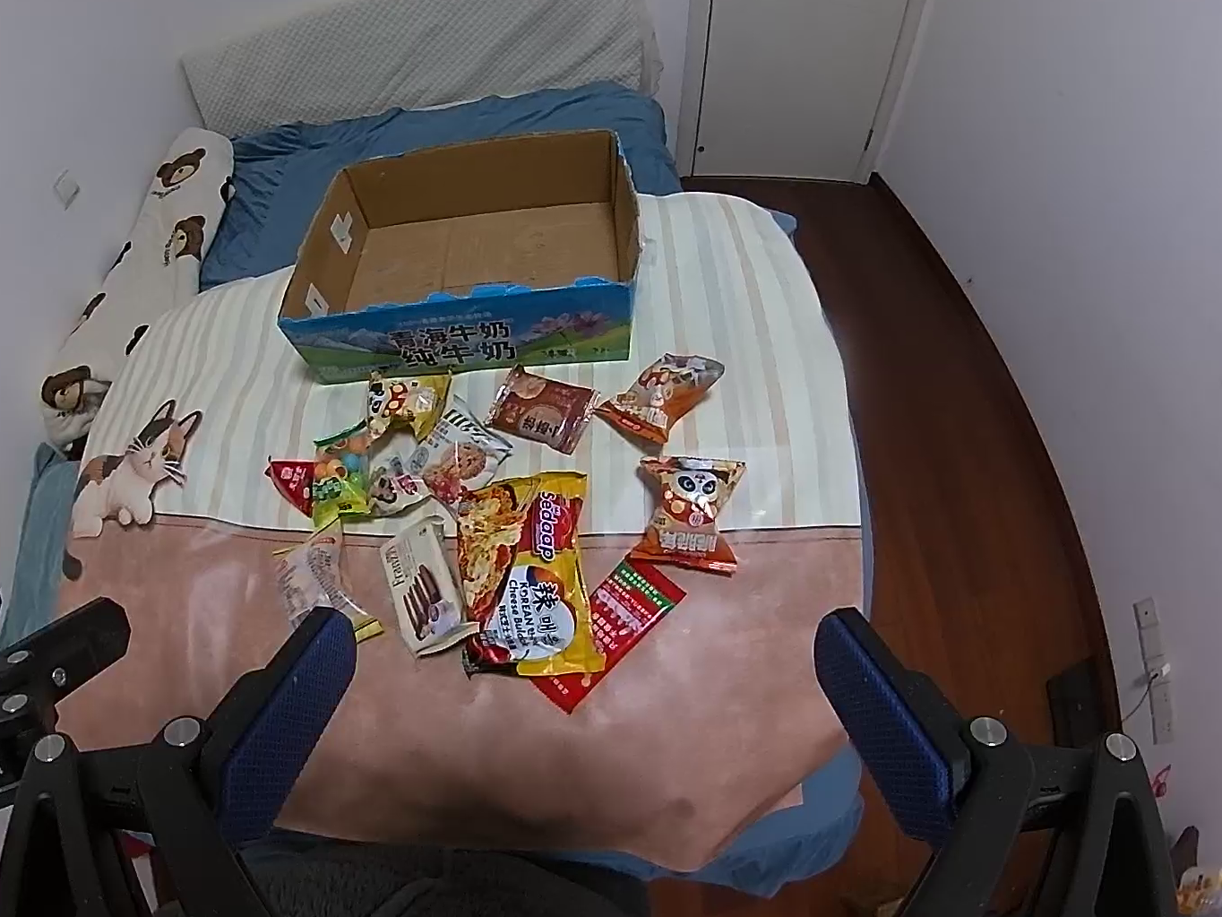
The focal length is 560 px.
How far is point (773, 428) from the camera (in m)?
0.496
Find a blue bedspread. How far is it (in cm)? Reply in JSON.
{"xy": [287, 165], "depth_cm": 131.0}
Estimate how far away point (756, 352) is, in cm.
53.1
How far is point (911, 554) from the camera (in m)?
1.168
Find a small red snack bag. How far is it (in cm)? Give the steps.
Location: (680, 533)
Endpoints: (682, 565), (693, 457)
Size in the image = √((693 − 682)² + (565 − 457)²) = 109 px
Actual size ≈ 8.9 cm
Depth = focal length × actual size ÷ size in the image = 560 × 8.9 ÷ 109 = 45.7 cm
